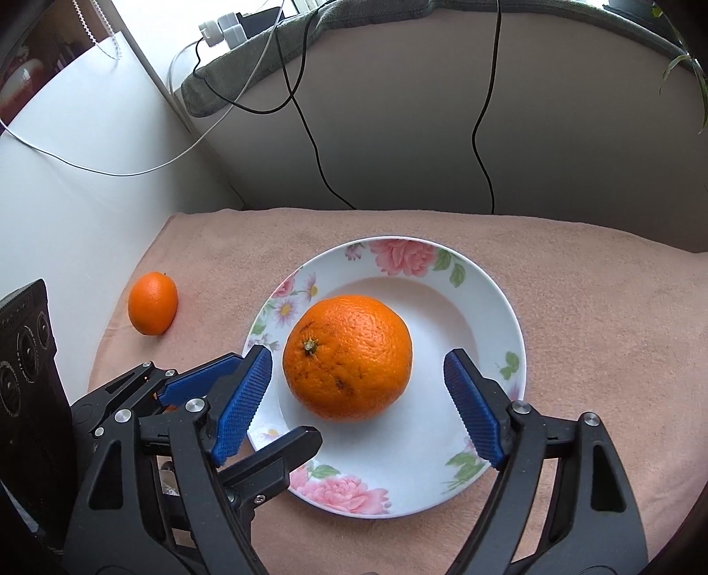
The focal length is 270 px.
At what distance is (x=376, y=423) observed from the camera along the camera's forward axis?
0.15m

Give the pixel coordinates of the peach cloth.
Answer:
[597, 310]

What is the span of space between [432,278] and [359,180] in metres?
0.27

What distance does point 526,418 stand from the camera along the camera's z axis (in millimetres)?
63

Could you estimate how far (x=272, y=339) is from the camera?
187mm

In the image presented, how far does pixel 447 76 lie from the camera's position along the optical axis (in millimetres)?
221

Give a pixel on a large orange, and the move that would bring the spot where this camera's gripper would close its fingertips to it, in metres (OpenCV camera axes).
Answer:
(347, 357), offset (-0.005, 0.000, -0.006)

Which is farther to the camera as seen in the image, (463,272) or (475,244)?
(475,244)

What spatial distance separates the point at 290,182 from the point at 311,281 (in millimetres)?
323

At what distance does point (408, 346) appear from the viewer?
0.14 m

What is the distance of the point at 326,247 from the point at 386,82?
205 mm

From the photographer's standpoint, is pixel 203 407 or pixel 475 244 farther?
pixel 475 244

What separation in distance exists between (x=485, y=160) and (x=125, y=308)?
0.57 m

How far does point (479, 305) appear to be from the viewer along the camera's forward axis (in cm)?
15.1

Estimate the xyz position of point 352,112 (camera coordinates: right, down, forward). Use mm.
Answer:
(-5, -210, 298)

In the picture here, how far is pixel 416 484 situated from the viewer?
0.362 ft

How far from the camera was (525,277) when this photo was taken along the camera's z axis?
0.567 feet

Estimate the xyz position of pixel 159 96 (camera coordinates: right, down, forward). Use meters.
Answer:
(-0.363, -0.337, 0.317)

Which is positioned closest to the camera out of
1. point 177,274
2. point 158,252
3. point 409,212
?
point 409,212

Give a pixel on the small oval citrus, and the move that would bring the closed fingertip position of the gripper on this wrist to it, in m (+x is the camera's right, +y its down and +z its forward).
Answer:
(153, 303), offset (-0.227, -0.009, 0.112)
